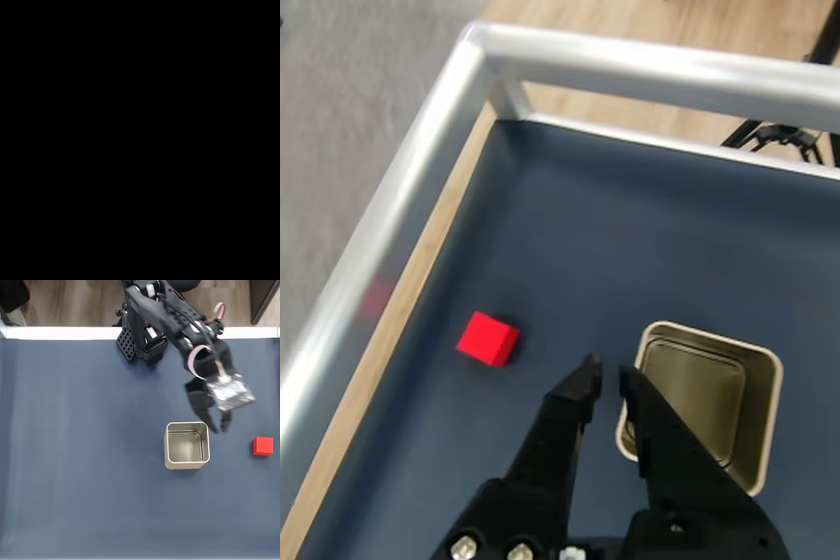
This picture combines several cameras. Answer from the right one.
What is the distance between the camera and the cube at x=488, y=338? About 27.6 centimetres.
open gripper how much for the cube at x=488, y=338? About 3.7 centimetres.
